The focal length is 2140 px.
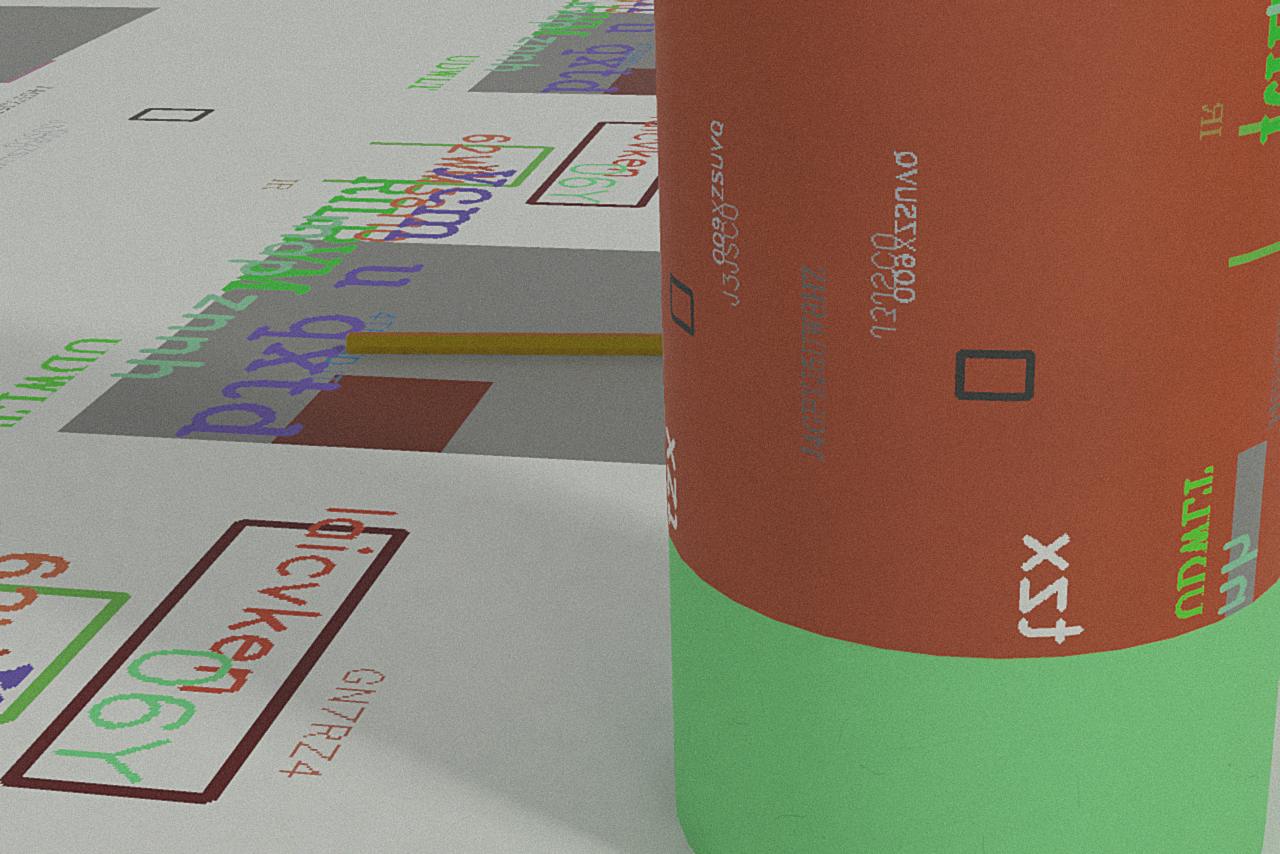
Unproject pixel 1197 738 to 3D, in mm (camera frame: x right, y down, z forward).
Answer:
(63, 35, 241)

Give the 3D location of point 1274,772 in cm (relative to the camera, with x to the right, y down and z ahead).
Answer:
(8.4, 4.6, 28.3)

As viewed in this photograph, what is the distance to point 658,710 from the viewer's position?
30.3 centimetres

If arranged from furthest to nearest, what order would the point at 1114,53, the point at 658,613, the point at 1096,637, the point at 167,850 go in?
the point at 658,613 → the point at 167,850 → the point at 1096,637 → the point at 1114,53

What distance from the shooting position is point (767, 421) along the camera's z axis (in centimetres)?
23.2

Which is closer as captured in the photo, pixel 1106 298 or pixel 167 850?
pixel 1106 298

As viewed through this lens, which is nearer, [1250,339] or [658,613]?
[1250,339]

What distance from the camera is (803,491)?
232 millimetres

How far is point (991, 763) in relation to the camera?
0.235m

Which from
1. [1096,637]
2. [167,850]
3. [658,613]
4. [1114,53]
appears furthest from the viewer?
[658,613]

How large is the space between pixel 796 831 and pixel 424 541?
0.125 m

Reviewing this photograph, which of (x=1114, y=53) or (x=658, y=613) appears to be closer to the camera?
(x=1114, y=53)

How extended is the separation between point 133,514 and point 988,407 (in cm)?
19.7

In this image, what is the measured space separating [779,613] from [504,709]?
0.250ft

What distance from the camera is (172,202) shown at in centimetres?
55.7

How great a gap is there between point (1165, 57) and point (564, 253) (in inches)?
12.05

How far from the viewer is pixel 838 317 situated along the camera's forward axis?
222 mm

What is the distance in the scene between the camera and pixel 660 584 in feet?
1.116

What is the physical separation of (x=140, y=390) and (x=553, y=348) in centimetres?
8.3

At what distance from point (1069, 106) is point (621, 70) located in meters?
0.489

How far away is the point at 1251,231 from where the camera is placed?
8.67 inches

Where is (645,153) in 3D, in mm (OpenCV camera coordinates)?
(2, -75, 590)

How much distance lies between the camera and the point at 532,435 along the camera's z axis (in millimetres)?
400
